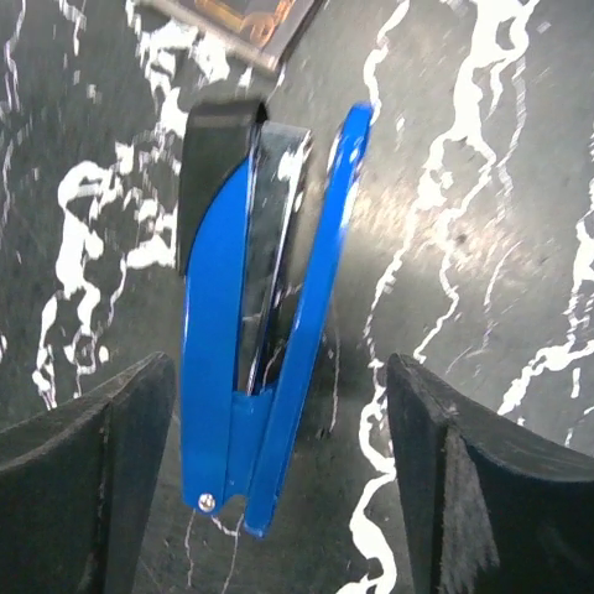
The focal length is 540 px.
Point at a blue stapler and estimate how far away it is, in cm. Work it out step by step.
Position in the image: (248, 355)
Endpoints: (189, 505), (279, 124)
Size in pixels = √((279 - 189)² + (505 - 124)²) = 391 px
Real size ≈ 14.7 cm
Depth = focal length · real size / size in pixels = 540 · 14.7 / 391 = 20.3 cm
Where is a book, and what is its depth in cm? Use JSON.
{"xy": [251, 37], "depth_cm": 19.5}
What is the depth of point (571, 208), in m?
0.204
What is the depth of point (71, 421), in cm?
9.4
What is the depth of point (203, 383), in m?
0.189
